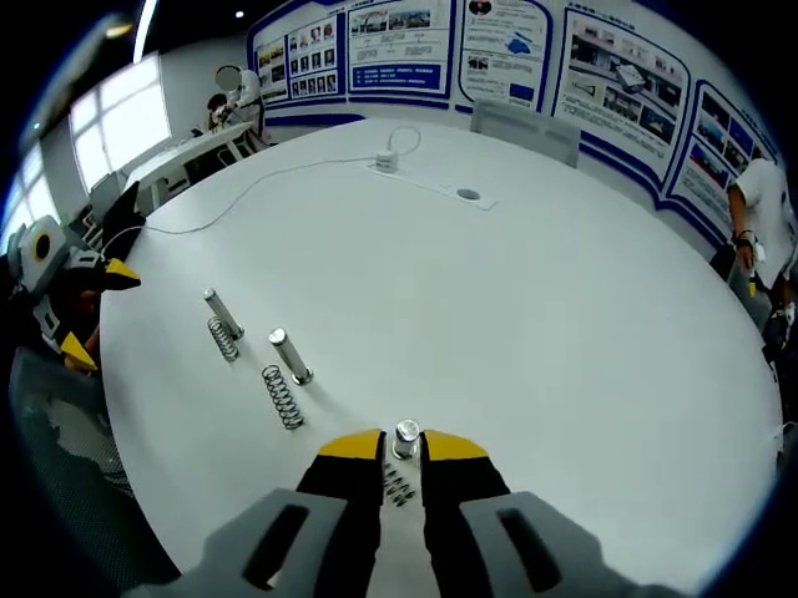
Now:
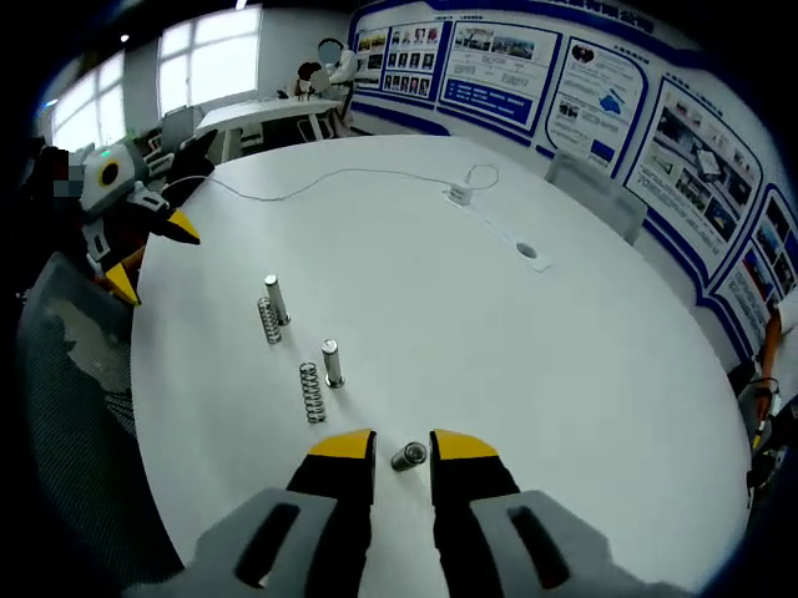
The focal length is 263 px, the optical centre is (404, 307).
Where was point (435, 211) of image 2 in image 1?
[365, 185]
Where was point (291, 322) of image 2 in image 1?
[244, 332]
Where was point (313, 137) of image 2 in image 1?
[233, 161]
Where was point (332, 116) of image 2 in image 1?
[249, 138]
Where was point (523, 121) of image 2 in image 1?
[436, 86]
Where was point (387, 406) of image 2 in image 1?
[364, 386]
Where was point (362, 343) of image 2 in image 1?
[320, 330]
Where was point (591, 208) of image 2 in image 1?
[524, 145]
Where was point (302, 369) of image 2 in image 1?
[265, 375]
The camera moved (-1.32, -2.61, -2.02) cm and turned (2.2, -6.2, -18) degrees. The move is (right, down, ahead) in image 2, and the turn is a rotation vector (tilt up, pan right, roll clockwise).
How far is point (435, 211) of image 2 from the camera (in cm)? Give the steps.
Same point in image 1: (365, 185)
Lens distortion: too large to triangulate
Estimated depth ≈ 44.5 cm
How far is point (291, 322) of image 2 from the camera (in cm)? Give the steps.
Same point in image 1: (244, 332)
Lens distortion: too large to triangulate
Estimated depth ≈ 25.3 cm
